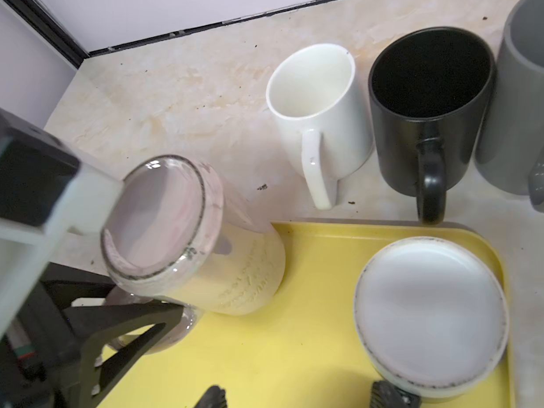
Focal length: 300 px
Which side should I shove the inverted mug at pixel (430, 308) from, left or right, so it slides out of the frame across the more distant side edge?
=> right
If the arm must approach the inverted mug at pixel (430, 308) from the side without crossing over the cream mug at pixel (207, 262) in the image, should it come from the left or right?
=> right
